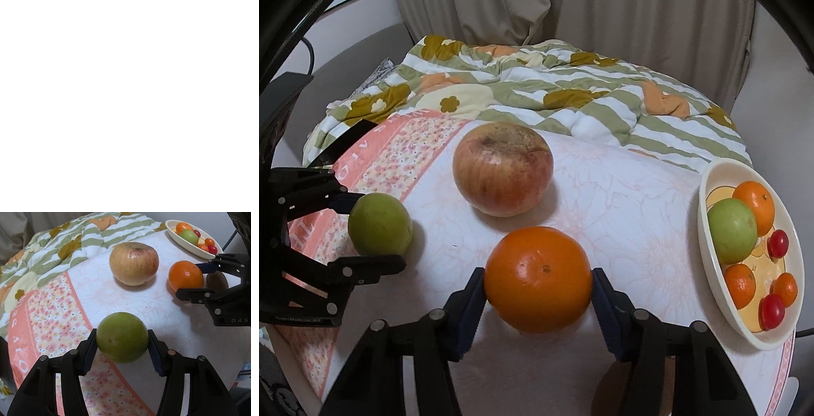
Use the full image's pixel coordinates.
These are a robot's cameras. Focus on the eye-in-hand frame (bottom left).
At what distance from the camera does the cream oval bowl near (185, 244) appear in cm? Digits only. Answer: 19
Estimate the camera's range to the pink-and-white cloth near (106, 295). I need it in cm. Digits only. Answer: 17
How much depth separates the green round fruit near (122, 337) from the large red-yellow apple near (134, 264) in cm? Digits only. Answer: 4
